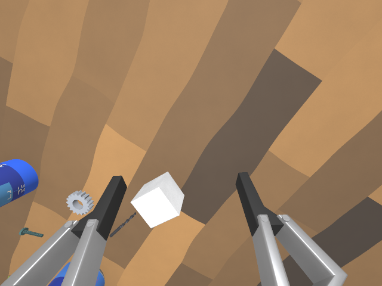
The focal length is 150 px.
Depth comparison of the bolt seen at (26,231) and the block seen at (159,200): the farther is the bolt.
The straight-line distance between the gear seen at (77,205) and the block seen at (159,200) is 130 mm.
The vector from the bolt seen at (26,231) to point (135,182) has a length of 189 mm.
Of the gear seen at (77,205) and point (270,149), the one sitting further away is the gear seen at (77,205).
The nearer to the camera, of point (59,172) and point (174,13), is point (174,13).
